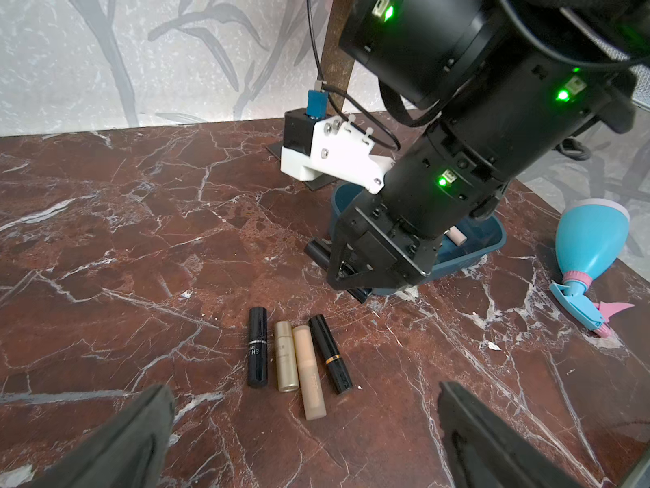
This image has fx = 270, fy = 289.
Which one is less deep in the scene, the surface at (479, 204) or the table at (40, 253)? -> surface at (479, 204)
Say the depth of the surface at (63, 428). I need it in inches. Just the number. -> 8.4
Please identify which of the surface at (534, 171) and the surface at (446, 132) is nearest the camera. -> surface at (446, 132)
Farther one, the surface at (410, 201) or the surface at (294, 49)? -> surface at (294, 49)
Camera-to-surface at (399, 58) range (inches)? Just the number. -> 5.1
